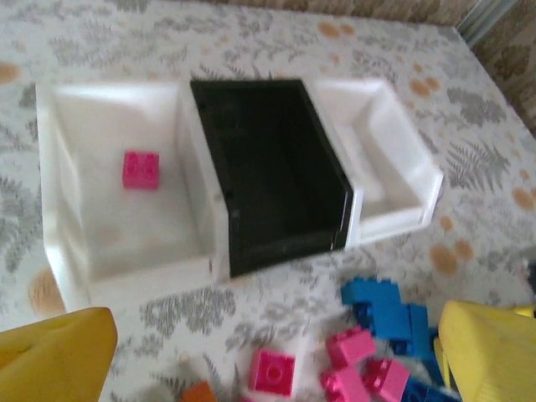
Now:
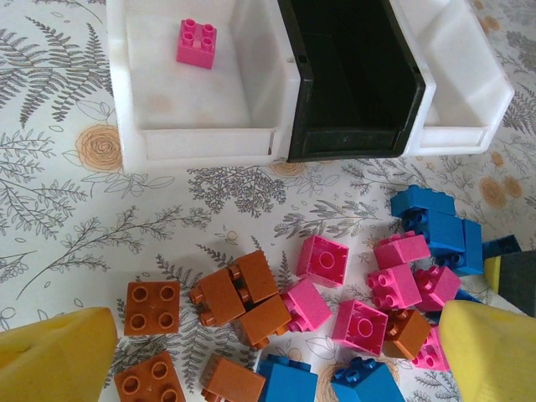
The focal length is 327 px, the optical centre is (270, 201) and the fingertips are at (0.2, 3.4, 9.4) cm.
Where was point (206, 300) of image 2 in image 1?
out of view
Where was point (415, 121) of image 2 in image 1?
[350, 221]
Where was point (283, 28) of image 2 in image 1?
[210, 164]
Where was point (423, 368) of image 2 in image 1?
out of view
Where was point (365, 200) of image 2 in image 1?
[315, 294]
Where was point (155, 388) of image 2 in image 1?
out of view
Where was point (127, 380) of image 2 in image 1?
out of view
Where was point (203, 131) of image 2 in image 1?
[145, 270]
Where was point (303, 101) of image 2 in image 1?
[234, 231]
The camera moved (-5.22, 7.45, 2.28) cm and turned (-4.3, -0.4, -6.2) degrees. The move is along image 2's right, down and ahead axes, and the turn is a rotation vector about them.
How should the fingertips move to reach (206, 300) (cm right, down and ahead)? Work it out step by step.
Same point in image 1: out of view, so can't triangulate
Estimated depth ~ 20.3 cm
Right of the camera = (x - centre x) * depth / focal length = (206 - 270) * 20.3 / 327 = -4.0 cm
Down from the camera = (y - centre y) * depth / focal length = (300 - 201) * 20.3 / 327 = 6.1 cm
Offset = (right, down, depth) - fingertips = (-4.0, 6.1, 20.3) - (0.2, 3.4, 9.4) = (-4.2, 2.7, 10.9) cm
Would the fingertips close on that exact spot? no
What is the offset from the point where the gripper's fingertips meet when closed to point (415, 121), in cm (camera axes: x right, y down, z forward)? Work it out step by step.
Same point in image 1: (350, 221)
Lens distortion: small
Corrected for the turn = (350, 221) rotated by (4.3, 0.4, 6.2) degrees = (351, 205)
Shift in y = 205 - 121 = 84 px
Pixels from centre = 205 - 201 = 4 px
Depth = (focal length * move down - pixels from centre * move ahead) / shift = (327 * 7.45 - 4 * 2.28) / 84 = (2436.15 - 9.12) / 84 = 2427.03 / 84 = 28.9 cm
Right of the camera = (x - centre x) * depth / focal length = (415 - 270) * 28.9 / 327 = 12.8 cm
Down from the camera = (y - centre y) * depth / focal length = (121 - 201) * 28.9 / 327 = -7.1 cm
Offset = (right, down, depth) - fingertips = (12.8, -7.1, 28.9) - (0.2, 3.4, 9.4) = (12.6, -10.5, 19.5) cm
Would the fingertips close on that exact spot? no
